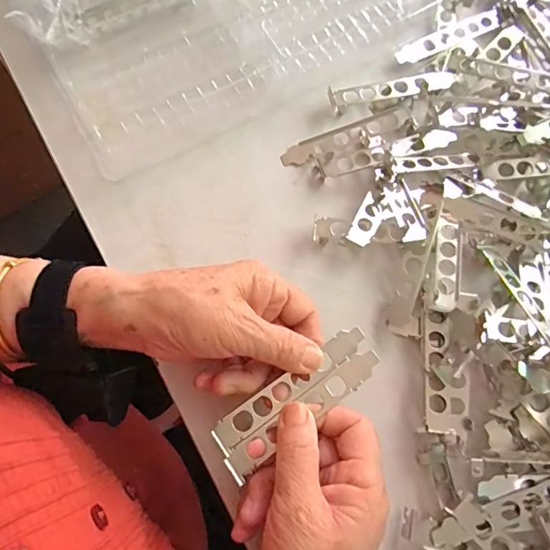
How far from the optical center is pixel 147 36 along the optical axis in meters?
0.410

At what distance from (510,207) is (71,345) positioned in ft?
1.103

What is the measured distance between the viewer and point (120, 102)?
1.275 feet

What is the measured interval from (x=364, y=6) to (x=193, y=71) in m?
0.177

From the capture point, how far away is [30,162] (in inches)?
36.43

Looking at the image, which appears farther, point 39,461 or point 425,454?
point 425,454

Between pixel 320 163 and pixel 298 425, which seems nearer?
pixel 298 425

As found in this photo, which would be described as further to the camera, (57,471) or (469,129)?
(469,129)

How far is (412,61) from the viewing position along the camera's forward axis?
0.414 metres

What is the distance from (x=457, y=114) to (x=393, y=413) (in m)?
0.262

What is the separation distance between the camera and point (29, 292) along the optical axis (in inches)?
10.84

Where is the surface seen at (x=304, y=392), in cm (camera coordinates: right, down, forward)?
(1.9, 7.8, 30.1)

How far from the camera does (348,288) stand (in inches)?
14.27

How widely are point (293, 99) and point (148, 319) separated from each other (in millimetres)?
246

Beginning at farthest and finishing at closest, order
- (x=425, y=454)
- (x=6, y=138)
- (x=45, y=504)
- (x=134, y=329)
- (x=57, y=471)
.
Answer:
(x=6, y=138)
(x=425, y=454)
(x=134, y=329)
(x=57, y=471)
(x=45, y=504)

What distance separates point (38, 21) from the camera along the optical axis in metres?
0.385

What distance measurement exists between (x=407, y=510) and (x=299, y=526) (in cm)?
11.0

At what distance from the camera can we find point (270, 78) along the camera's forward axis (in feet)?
1.330

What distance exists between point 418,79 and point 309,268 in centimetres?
20.0

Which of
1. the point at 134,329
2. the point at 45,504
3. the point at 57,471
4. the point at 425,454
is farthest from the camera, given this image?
the point at 425,454

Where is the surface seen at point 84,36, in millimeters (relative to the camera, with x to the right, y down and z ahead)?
(-163, -204, 390)

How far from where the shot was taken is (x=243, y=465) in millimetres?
284

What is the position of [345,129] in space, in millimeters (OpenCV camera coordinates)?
(61, -126, 395)
